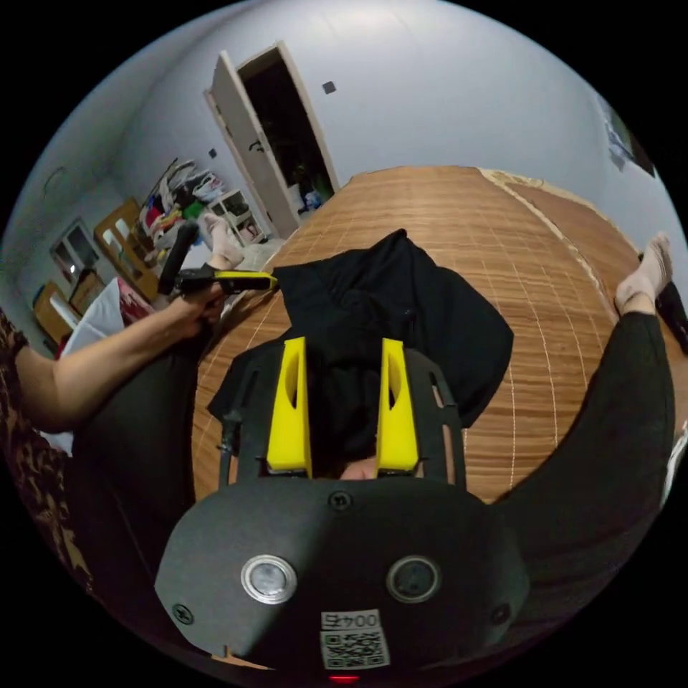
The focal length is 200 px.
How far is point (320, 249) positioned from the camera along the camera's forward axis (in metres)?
0.55

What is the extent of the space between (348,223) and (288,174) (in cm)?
359.2

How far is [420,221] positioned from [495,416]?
0.58 m

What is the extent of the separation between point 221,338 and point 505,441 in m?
0.57

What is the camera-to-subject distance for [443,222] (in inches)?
19.26

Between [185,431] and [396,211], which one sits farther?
[396,211]

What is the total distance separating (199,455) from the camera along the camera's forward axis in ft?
0.88

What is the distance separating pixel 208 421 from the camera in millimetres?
304

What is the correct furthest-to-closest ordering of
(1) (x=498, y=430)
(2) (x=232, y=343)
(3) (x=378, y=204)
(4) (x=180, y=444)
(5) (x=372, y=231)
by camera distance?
(3) (x=378, y=204) > (5) (x=372, y=231) > (2) (x=232, y=343) > (4) (x=180, y=444) > (1) (x=498, y=430)

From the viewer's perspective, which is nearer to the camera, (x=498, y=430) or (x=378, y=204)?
(x=498, y=430)

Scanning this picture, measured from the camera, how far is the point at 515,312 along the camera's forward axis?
27.4 cm

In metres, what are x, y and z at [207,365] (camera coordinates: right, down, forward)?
(-0.313, 0.035, 0.385)

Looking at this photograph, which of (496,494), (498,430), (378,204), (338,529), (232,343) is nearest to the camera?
(338,529)

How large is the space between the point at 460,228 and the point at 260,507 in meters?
0.67

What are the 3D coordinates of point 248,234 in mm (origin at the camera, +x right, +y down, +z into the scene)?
(-1417, -1659, 2404)

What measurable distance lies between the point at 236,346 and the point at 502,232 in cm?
75.3

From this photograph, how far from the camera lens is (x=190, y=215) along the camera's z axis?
1862 millimetres

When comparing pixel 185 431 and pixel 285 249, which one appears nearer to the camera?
pixel 185 431

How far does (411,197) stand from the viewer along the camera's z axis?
2.187 ft

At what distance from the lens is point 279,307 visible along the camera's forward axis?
0.43m

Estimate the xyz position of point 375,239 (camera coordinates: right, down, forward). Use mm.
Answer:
(80, -311, 509)

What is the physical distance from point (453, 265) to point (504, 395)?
0.958ft

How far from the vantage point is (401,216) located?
0.56 m
